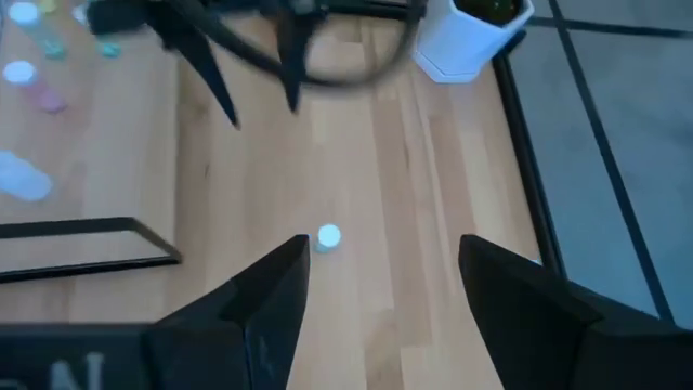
What's the lateral misalignment of the smooth matt white cap near (20, 70) relative to the jaws? In inches, please. Answer in a sentence.
Answer: The left-right offset of the smooth matt white cap near (20, 70) with respect to the end effector is 13 in to the left.
Robot, how far forward along the gripper's pointing direction is the smooth matt white cap near (20, 70) from your fingertips? In inches, please. Answer in a sentence.
Answer: The remaining forward travel before the fingers are even with the smooth matt white cap near (20, 70) is 11 in.
